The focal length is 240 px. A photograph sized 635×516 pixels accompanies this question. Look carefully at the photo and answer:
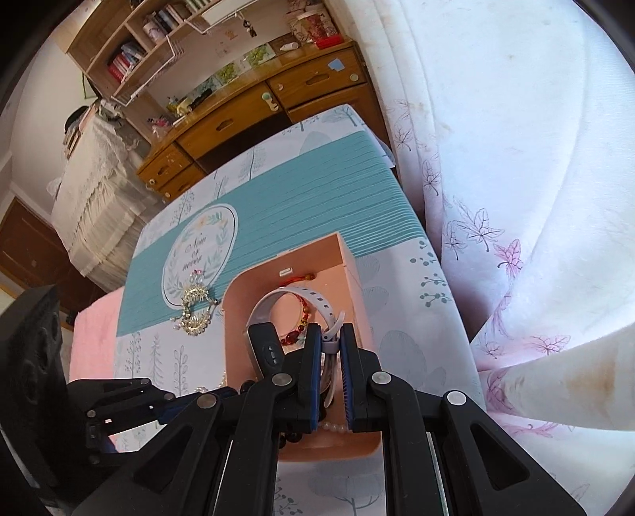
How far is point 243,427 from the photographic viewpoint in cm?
5.6

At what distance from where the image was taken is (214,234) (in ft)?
1.252

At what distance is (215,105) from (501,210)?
3.333ft

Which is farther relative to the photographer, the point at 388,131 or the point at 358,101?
the point at 358,101

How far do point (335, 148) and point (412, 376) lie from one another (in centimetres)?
34.2

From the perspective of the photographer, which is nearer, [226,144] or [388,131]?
[388,131]

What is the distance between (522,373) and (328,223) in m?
0.262

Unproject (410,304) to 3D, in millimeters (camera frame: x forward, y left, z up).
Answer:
(210, -76, -29)

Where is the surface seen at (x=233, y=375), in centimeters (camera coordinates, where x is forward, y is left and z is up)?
(20.4, 9.0, -9.9)

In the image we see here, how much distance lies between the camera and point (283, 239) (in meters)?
0.308

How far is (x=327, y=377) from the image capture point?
12.6 centimetres

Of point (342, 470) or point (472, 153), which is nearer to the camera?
point (342, 470)

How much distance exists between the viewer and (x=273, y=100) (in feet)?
2.468

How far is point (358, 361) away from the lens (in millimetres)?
91

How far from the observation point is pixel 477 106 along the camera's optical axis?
0.166 m

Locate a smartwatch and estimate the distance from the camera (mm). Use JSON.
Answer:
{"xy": [264, 345], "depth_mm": 154}

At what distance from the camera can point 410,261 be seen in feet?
0.748

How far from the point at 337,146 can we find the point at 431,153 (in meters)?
0.226
